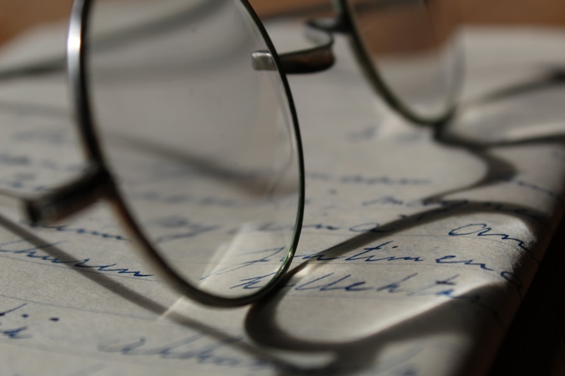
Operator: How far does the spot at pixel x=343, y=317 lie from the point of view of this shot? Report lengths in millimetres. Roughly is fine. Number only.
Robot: 128
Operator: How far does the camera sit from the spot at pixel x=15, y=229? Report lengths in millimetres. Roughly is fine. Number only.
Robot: 155
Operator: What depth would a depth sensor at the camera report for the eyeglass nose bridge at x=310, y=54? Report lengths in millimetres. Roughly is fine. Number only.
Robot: 149
